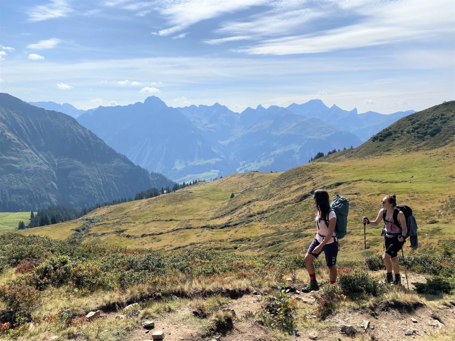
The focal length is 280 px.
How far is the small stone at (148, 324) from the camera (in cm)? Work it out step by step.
Endpoints: (142, 324), (154, 323)
Real size ≈ 35.3 cm
Apparent size = sqrt((154 - 142)^2 + (324 - 323)^2) = 12 px
Distance = focal length * real size / apparent size = 280 * 35.3 / 12 = 823.7 cm
